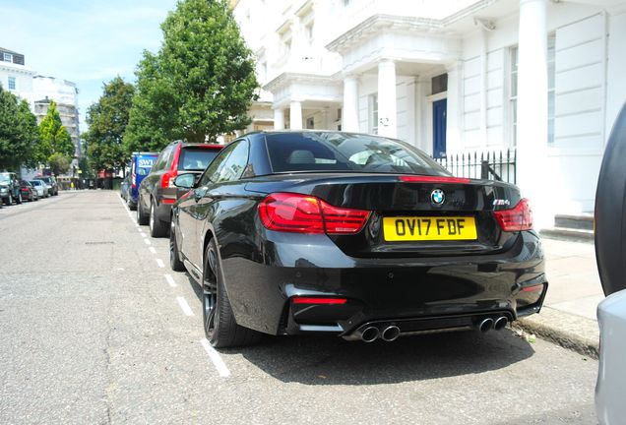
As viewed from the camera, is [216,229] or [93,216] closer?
[216,229]

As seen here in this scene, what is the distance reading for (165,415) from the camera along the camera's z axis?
2.89 metres

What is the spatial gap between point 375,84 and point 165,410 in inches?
596

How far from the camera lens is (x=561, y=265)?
6.64 m

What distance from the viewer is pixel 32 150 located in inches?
1842

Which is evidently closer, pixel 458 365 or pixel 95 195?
pixel 458 365

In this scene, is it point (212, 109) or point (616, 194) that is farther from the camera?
point (212, 109)

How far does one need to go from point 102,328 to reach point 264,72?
2625 centimetres

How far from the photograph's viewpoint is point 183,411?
294 cm

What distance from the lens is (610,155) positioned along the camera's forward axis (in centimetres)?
222

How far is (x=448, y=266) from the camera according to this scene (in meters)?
3.11

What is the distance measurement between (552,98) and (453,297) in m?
9.37

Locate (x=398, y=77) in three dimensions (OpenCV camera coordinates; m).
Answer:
(2.54, -4.04, 16.08)

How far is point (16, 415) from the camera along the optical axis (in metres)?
2.90

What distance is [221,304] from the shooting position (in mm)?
3676

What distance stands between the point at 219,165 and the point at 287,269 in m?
2.35

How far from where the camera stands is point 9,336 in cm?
431

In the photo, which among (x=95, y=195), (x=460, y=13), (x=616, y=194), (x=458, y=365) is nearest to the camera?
(x=616, y=194)

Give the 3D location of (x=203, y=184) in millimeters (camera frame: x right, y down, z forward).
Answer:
(-1096, -280, 5383)

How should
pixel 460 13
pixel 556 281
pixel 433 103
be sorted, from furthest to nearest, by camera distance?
pixel 433 103 → pixel 460 13 → pixel 556 281

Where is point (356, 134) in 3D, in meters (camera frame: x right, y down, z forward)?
(0.37, -0.67, 4.59)

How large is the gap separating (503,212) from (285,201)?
1.39 m

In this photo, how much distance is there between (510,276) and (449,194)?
2.15 feet
